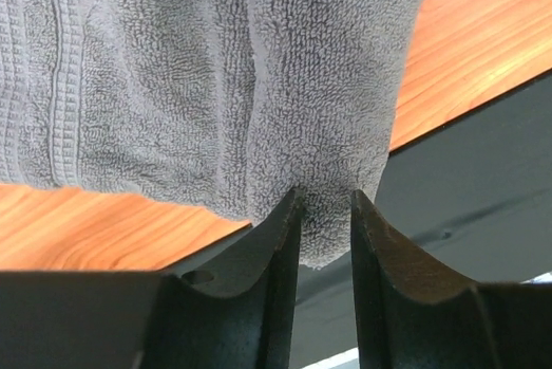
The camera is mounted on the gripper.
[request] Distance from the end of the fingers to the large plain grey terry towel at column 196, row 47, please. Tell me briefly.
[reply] 2.9 in in a straight line.
